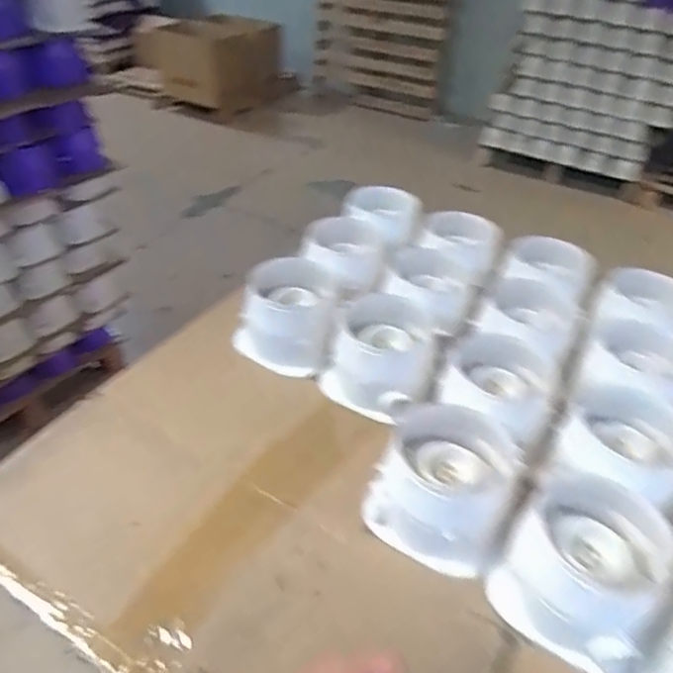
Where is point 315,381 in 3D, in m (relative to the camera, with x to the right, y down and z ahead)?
(-0.028, 0.059, 0.754)

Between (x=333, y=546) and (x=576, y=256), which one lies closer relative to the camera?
(x=333, y=546)

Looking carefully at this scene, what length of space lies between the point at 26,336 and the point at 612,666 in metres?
1.637

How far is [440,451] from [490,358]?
0.596 ft

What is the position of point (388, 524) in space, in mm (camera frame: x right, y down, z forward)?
(52, 187, 575)

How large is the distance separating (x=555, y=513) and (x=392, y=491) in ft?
0.507

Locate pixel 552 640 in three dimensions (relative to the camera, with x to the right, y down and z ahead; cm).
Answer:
(18.6, 26.2, 49.7)

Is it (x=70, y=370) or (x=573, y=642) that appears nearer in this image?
(x=573, y=642)

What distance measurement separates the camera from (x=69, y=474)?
63.4 centimetres

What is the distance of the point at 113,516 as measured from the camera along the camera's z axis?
61.1 cm

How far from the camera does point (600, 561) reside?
504 millimetres

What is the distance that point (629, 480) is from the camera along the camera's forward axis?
23.76 inches

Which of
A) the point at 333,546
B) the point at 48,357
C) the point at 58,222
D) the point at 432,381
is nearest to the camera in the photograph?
the point at 333,546

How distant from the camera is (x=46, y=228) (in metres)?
1.511

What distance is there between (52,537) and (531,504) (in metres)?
0.478

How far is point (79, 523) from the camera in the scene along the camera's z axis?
603 millimetres

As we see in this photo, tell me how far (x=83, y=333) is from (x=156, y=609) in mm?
1479

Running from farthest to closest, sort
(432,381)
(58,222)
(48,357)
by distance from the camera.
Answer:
(48,357) > (58,222) > (432,381)

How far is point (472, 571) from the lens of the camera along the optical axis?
0.552 m

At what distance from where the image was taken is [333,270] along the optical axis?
32.22 inches

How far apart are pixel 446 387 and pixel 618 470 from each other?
198 mm

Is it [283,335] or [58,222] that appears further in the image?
[58,222]

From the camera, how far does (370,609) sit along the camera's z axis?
54.8cm
